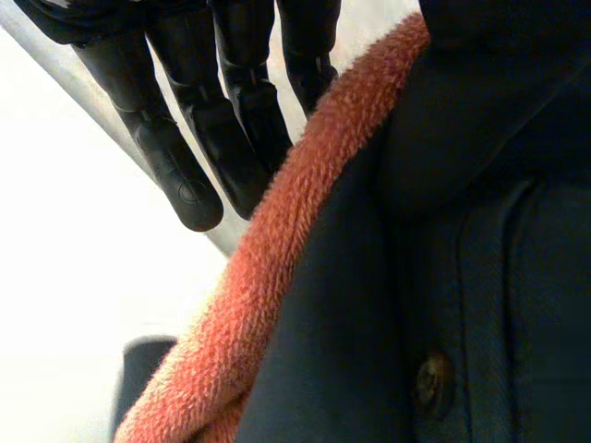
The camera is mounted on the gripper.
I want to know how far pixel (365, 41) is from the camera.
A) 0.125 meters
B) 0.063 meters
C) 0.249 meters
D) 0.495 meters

D

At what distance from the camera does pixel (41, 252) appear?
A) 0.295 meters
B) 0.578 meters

B

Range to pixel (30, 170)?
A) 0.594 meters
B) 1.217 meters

A

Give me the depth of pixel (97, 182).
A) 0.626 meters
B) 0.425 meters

A

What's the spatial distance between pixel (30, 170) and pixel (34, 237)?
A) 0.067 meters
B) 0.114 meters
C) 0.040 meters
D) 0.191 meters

B

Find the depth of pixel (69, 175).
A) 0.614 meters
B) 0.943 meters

A

